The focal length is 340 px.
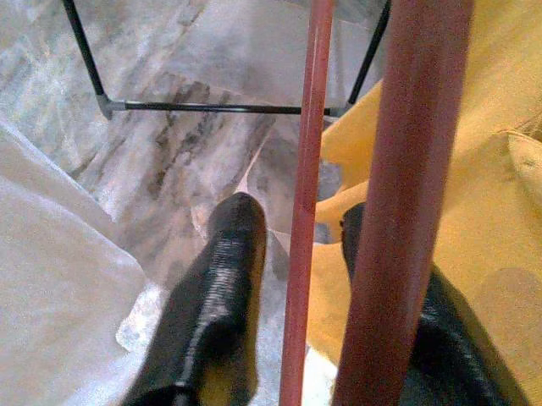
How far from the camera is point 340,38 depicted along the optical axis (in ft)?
2.950

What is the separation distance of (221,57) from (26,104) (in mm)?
451

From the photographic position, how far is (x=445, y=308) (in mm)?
63

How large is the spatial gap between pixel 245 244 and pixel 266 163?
721 mm

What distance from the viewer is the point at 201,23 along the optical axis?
33.68 inches

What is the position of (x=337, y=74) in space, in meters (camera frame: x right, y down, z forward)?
(0.171, -0.316, 0.874)

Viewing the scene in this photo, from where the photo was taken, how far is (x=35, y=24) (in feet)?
2.661

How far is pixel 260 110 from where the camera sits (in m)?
0.806

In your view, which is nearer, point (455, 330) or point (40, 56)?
point (455, 330)

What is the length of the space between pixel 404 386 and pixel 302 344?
8.2cm

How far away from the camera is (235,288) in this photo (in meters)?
0.061

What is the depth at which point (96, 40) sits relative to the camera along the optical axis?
0.812 metres

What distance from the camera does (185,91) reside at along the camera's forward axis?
2.666ft

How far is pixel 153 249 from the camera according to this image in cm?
72.0

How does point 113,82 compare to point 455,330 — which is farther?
point 113,82

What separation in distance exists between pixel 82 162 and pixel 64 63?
254 millimetres

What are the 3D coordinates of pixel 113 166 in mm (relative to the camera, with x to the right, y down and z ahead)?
(-340, -71, 746)

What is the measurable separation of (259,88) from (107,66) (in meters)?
0.358

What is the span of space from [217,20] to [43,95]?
1.456 feet

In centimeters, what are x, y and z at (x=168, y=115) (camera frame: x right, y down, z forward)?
(-23.5, -19.3, 79.5)

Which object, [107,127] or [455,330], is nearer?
[455,330]
